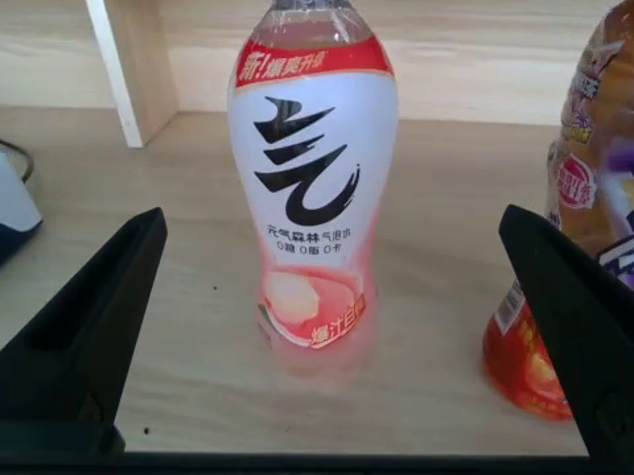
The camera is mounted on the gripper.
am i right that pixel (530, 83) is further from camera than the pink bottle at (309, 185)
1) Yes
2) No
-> 1) Yes
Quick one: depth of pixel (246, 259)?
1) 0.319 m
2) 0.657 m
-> 1) 0.319 m
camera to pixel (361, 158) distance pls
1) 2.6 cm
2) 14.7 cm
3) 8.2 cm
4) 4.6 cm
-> 2) 14.7 cm
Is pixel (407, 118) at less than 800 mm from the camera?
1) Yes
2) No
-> 1) Yes
